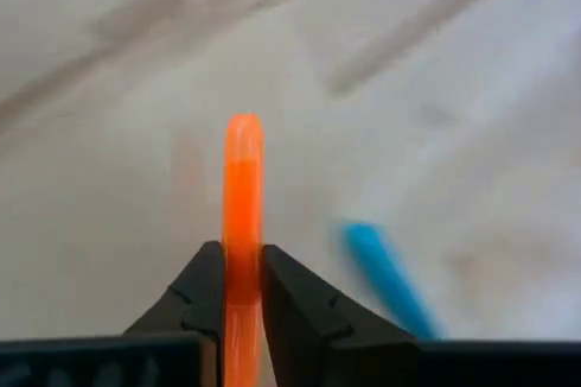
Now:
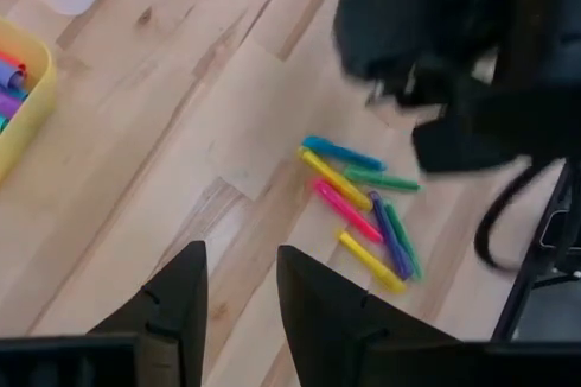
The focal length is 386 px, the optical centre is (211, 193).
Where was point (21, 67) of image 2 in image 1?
out of view
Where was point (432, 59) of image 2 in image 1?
moved
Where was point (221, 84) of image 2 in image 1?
[162, 92]
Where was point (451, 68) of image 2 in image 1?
moved
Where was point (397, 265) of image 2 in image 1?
out of view
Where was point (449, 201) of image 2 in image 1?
out of view
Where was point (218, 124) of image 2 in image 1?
[112, 193]
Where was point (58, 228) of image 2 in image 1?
out of view
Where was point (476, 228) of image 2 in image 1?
out of view
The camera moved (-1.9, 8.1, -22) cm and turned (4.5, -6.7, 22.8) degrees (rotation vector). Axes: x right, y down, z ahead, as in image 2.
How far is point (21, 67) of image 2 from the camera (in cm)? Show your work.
In image 1: out of view, so can't triangulate
Estimated depth ≈ 28.8 cm
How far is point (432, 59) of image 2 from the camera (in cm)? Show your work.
In image 1: it moved, so can't triangulate
Estimated depth ≈ 22.7 cm
